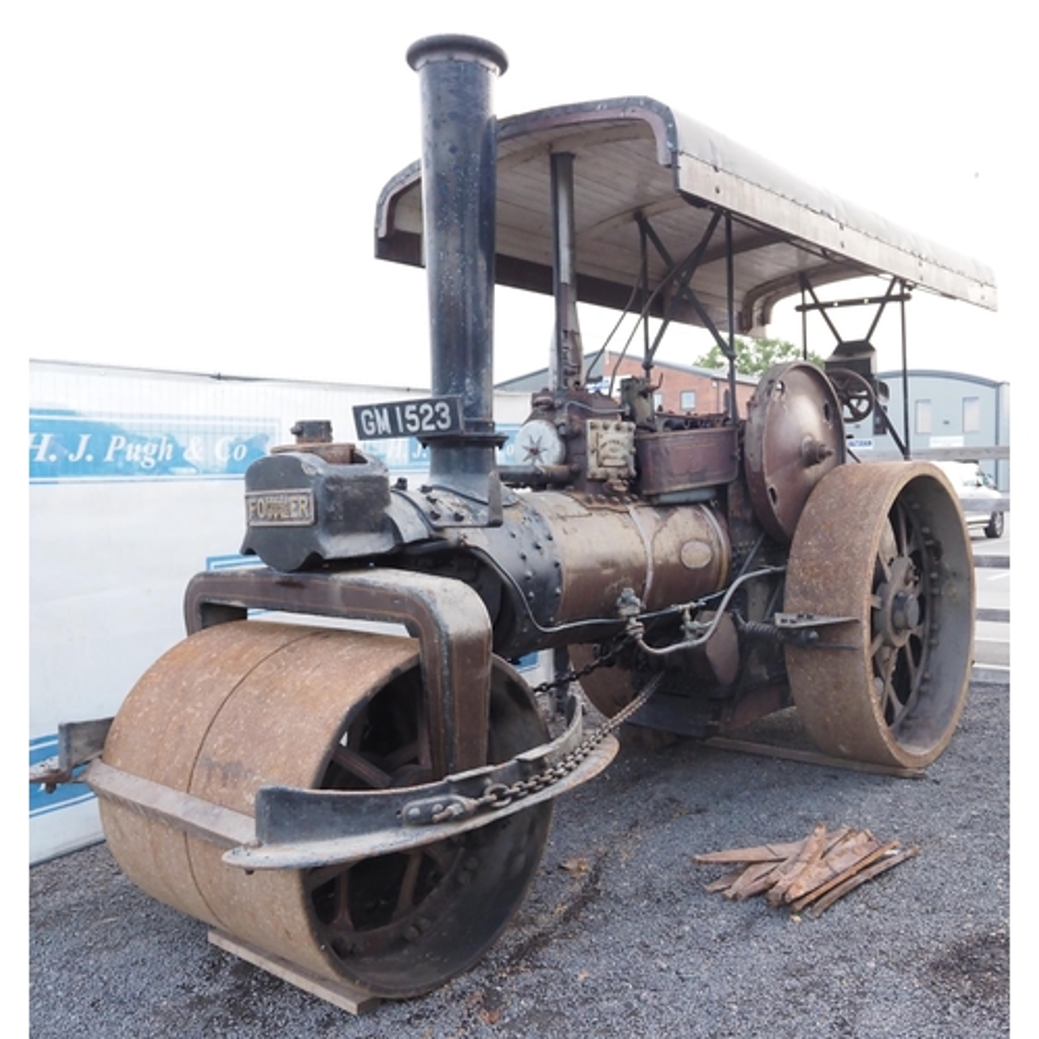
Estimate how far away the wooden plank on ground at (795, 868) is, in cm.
312.7
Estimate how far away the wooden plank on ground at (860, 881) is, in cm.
307.8
